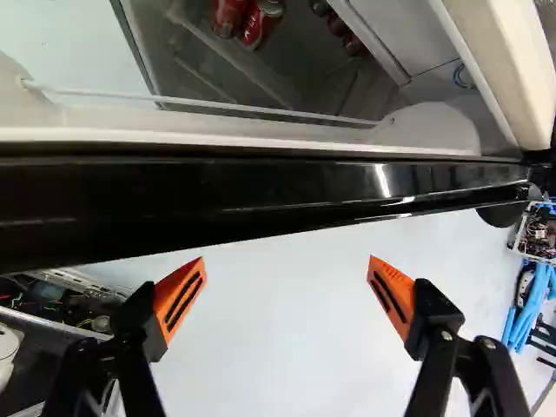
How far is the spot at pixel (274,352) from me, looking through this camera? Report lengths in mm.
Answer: 1072 mm
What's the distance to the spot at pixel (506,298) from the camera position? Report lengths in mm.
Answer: 2356 mm
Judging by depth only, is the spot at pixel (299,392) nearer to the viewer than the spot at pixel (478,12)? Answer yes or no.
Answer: No
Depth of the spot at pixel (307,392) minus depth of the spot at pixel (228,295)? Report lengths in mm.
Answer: 311 mm
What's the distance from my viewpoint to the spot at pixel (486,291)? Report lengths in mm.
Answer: 2064 mm
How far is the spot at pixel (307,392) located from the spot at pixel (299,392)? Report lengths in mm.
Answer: 73 mm
